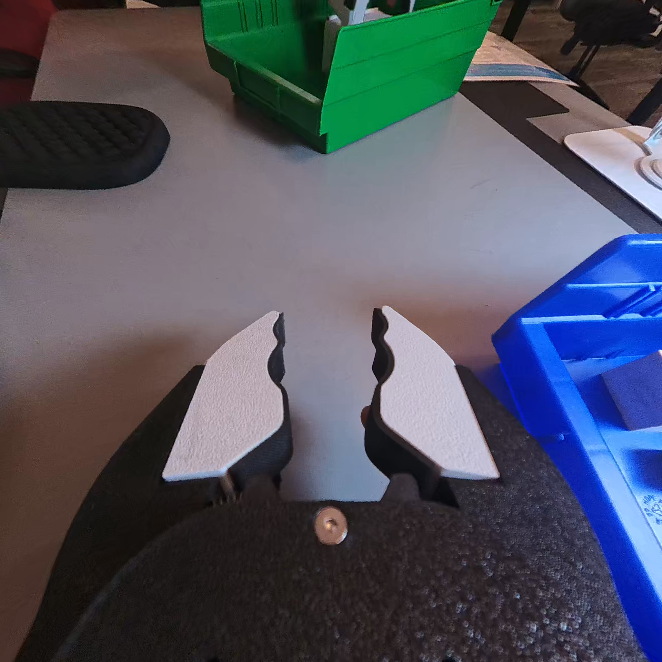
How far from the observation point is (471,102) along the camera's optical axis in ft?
1.312

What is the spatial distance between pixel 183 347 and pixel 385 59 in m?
0.321

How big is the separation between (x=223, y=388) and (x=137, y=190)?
279 mm

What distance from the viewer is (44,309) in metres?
0.196

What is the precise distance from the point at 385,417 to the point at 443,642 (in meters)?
0.042

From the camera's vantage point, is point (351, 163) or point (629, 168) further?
point (629, 168)

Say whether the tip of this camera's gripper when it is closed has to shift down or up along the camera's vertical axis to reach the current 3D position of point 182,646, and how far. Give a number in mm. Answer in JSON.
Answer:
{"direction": "down", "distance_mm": 51}

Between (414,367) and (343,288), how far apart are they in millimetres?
140

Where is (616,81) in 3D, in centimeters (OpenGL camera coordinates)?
(244.8, 214.3, -238.3)

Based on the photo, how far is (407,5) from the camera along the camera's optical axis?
1.223 feet

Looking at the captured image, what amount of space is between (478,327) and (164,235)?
26.8 centimetres

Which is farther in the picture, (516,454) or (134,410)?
(134,410)

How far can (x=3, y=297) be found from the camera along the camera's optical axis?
199 millimetres

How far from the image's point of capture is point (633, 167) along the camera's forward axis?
33.2 centimetres

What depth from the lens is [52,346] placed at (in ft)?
0.601

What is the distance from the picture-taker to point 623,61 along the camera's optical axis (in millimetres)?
2626

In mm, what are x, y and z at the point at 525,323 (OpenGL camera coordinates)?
(107, 4, -153)

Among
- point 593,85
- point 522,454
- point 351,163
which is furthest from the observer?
point 593,85

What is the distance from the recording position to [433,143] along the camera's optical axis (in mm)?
339

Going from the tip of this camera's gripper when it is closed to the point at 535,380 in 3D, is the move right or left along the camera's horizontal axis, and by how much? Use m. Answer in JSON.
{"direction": "right", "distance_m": 0.106}

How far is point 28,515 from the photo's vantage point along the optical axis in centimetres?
13.9

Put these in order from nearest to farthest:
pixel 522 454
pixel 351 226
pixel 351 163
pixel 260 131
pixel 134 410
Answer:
pixel 522 454 < pixel 134 410 < pixel 351 226 < pixel 351 163 < pixel 260 131

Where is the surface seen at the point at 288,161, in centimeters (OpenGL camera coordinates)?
(-4.7, 18.4, -30.2)

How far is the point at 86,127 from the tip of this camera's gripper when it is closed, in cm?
33.6

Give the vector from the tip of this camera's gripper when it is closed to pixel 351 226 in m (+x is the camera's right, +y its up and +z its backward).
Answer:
(0.019, 0.089, -0.114)

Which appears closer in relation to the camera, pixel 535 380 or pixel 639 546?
pixel 639 546

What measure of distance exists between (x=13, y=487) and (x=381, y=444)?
0.199m
